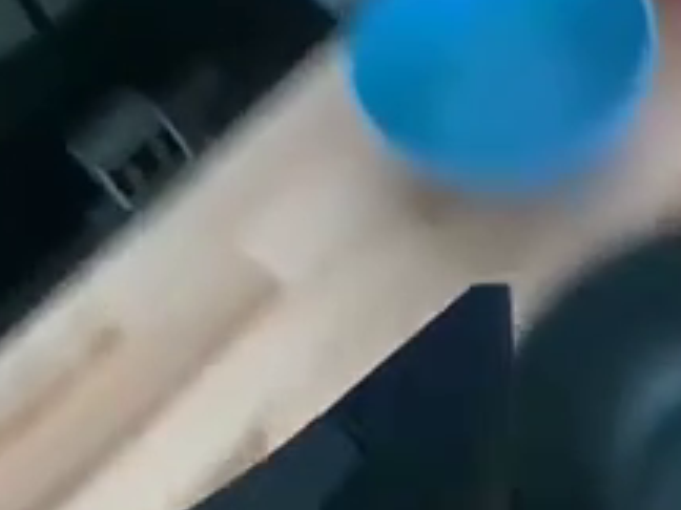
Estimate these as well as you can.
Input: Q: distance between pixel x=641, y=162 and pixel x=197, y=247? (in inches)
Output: approx 9.4 in
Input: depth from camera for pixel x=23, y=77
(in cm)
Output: About 92.0 cm from the camera.
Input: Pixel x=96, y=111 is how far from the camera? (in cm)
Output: Its depth is about 94.0 cm.
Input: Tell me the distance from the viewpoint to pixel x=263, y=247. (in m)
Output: About 0.556 m from the camera.
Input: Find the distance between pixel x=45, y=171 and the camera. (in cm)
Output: 94.1 cm, roughly.
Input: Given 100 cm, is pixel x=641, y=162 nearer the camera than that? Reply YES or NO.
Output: YES
